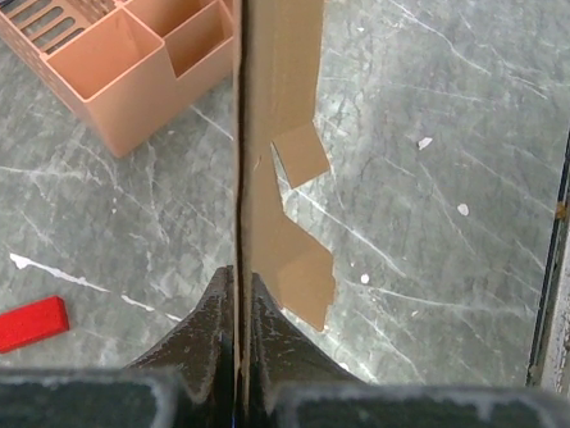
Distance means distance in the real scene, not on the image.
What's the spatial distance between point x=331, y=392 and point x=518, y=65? 54.1 centimeters
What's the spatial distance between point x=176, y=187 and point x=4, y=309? 17.9 centimeters
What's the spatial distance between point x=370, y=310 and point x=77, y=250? 25.4 centimeters
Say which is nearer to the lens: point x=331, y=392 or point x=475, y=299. point x=331, y=392
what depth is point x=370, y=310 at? 40.4 centimeters
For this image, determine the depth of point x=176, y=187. 45.0 centimeters
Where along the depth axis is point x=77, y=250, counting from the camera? 42.6 centimeters
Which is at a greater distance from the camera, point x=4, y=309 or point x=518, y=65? point x=518, y=65
